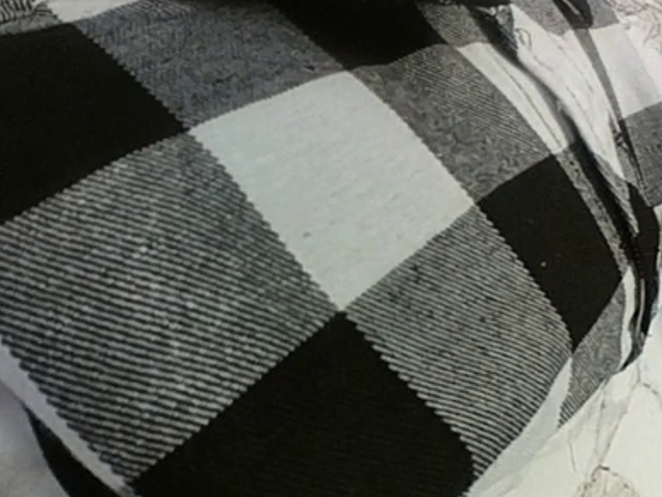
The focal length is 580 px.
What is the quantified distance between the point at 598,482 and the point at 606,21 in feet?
0.544

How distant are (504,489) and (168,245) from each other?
0.132 meters

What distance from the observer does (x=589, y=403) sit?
0.181 m

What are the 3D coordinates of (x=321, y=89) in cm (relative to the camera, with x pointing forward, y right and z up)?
(9.9, -0.2, 2.8)

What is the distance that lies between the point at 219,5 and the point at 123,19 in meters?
0.018

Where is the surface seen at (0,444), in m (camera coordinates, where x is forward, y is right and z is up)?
(0.106, -0.072, -0.041)

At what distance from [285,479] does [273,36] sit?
0.246 ft

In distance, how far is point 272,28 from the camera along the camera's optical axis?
0.102m

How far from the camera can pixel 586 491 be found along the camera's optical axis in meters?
0.170

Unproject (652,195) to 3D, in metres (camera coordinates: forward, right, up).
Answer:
(0.190, 0.119, 0.021)

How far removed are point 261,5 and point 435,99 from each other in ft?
0.127

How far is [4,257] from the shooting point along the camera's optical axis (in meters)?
0.067

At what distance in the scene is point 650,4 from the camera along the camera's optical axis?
0.298m

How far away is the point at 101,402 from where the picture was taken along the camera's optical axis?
2.62 inches

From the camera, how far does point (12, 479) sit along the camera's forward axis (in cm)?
10.5

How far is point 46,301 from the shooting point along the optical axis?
0.222ft

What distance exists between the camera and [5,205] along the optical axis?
0.226 ft
